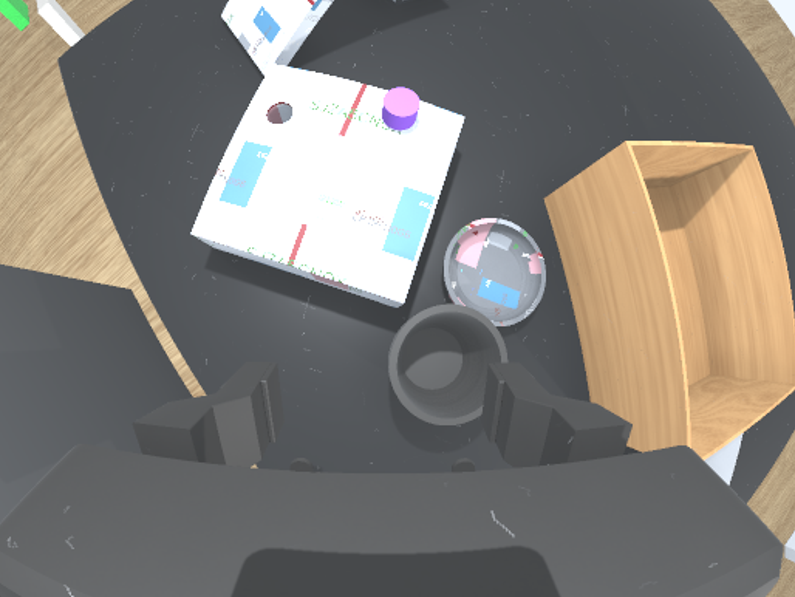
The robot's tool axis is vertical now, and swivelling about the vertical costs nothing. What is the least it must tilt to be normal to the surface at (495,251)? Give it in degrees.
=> approximately 1°
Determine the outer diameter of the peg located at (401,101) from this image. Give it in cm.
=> approximately 2.3 centimetres
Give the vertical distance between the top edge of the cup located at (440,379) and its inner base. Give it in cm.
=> approximately 5.4 centimetres
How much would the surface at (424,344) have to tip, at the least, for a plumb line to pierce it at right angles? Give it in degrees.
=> approximately 0°
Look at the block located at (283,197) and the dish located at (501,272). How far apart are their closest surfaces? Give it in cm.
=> approximately 1.8 centimetres
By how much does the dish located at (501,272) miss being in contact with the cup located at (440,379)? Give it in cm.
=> approximately 0.7 centimetres
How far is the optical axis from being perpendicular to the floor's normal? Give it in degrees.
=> approximately 83°
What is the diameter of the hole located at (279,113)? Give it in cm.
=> approximately 1.9 centimetres
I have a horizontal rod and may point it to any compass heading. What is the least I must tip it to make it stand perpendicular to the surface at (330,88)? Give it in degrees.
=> approximately 90°
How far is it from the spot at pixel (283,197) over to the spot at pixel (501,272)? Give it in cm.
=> approximately 16.3 centimetres
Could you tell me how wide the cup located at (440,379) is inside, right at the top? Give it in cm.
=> approximately 6.1 centimetres
